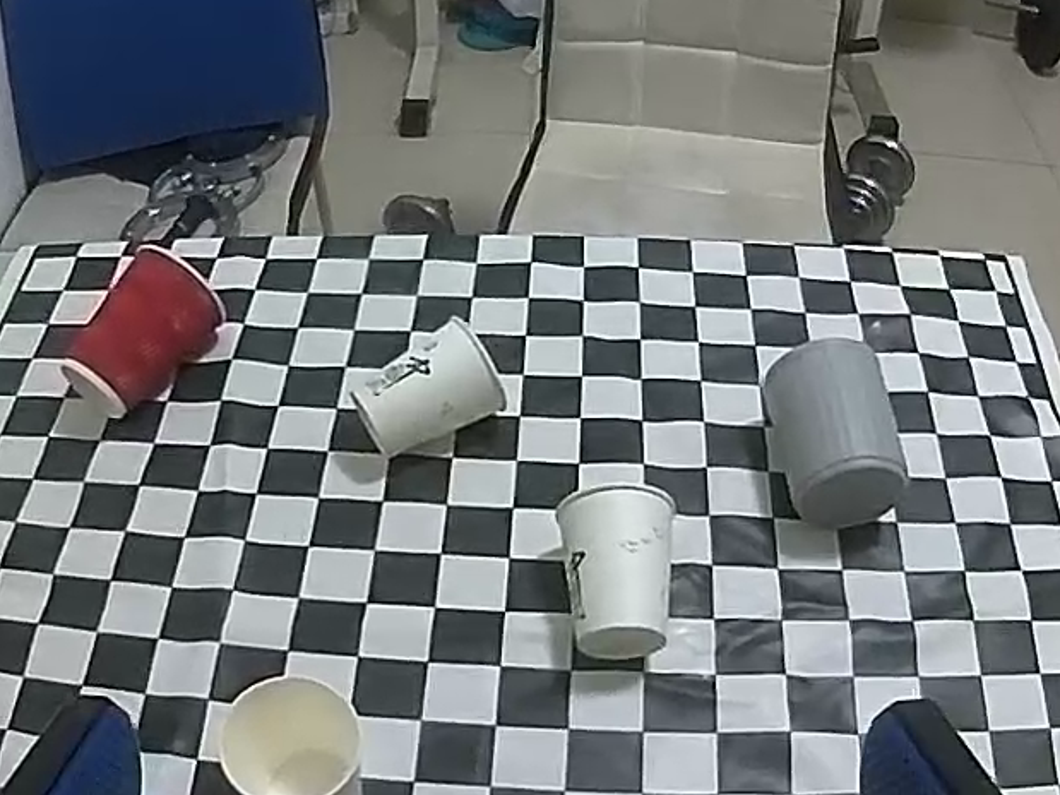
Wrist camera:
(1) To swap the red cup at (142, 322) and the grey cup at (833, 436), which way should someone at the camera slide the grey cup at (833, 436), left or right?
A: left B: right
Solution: A
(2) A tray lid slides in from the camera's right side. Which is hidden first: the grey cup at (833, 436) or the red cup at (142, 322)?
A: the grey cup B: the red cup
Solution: A
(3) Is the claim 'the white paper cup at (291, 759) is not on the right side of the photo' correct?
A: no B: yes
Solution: B
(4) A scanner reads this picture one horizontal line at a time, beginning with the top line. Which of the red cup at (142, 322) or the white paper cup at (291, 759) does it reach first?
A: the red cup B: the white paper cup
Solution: A
